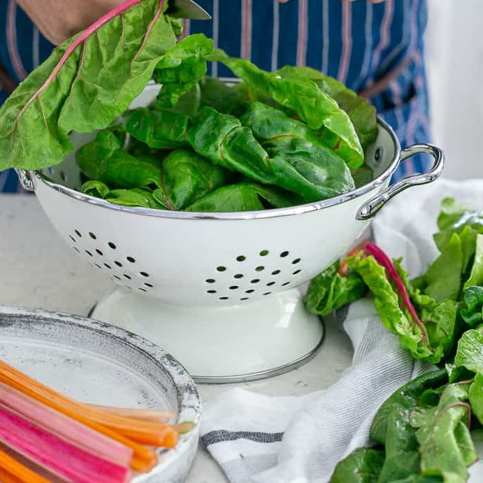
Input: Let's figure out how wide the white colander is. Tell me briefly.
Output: The physical width of the white colander comes out to 9 in.
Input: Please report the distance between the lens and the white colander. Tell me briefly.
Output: The distance from the camera to the white colander is 32 in.
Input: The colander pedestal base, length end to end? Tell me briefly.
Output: From one end to the other, the colander pedestal base is roughly 6 in.
